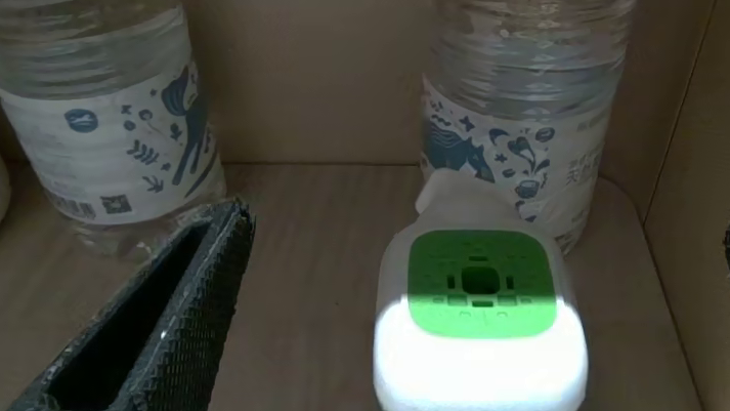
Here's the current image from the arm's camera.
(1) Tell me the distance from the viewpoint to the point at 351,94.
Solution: About 28.6 centimeters from the camera.
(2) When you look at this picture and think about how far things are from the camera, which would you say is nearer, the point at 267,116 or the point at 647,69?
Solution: That would be the point at 647,69.
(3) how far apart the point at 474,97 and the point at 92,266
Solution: Best guess: 17.1 centimeters.
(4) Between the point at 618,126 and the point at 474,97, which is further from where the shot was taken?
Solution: Looks like the point at 618,126.
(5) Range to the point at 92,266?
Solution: Somewhere near 27.7 centimeters.
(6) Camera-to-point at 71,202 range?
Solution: I'd estimate 25.4 centimeters.
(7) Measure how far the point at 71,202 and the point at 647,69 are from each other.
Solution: 22.3 centimeters or so.
